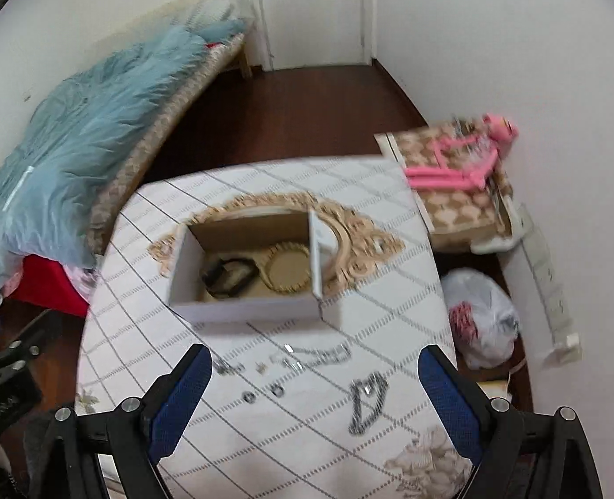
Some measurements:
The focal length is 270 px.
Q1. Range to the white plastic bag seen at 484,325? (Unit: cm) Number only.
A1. 54

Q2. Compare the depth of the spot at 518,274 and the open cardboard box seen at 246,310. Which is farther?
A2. spot at 518,274

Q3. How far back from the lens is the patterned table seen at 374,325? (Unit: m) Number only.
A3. 0.32

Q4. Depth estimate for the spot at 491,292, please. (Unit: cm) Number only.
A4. 61

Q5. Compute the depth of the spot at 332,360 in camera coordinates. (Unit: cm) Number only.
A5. 30

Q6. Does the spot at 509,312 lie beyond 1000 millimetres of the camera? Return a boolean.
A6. False

